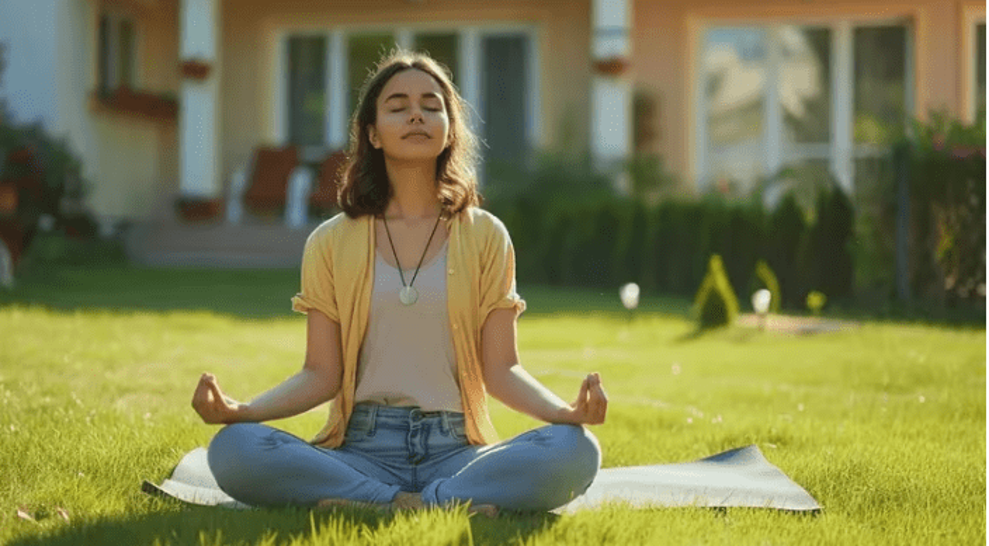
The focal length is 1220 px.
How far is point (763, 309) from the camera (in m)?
7.13
